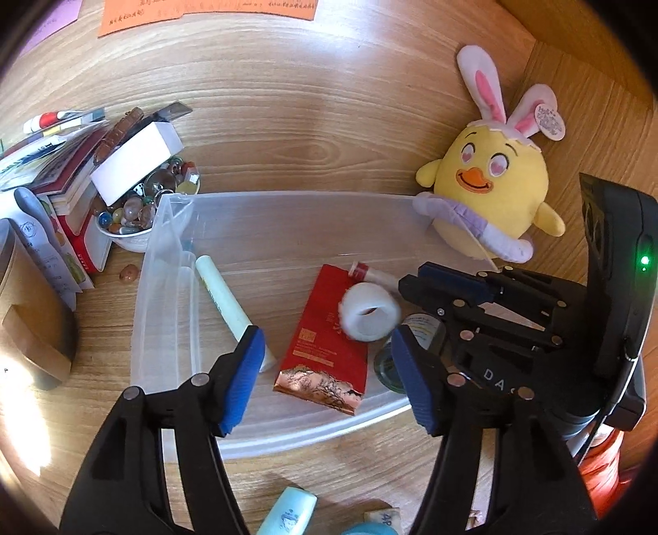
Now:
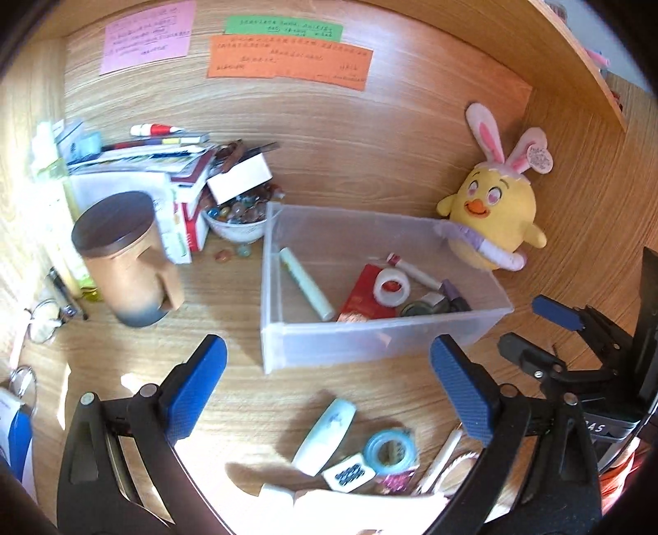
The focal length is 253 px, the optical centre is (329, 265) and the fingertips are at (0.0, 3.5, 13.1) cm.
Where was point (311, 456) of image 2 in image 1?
out of view
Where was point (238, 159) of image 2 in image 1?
[120, 139]
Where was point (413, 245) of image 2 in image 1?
[389, 233]
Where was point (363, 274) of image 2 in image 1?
[318, 285]
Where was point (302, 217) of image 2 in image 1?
[224, 208]
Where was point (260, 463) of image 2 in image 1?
out of view
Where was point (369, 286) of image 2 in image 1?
[328, 309]
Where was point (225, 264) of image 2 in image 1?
[131, 285]
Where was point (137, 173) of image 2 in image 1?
out of view
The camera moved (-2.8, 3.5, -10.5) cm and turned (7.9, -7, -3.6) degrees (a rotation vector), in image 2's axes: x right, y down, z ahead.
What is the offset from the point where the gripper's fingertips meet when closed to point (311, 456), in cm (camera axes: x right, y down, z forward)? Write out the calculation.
In image 1: out of view, so can't triangulate
Estimated depth ~ 15.2 cm
Right of the camera ~ -1.3 cm
Down from the camera ~ 14.5 cm
From the fingertips = (right, down, depth) - fingertips = (-1.3, 14.5, 15.2) - (0.0, 3.5, 13.1) = (-1.3, 11.0, 2.1) cm
Between the fingers? no
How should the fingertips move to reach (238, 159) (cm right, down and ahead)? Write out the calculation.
In image 1: (120, 139)
Lens distortion: too large to triangulate
Estimated depth ~ 25.6 cm
Right of the camera ~ -10.3 cm
Down from the camera ~ -12.1 cm
From the fingertips = (right, down, depth) - fingertips = (-10.3, -12.1, 25.6) - (0.0, 3.5, 13.1) = (-10.3, -15.6, 12.5) cm
Between the fingers? no
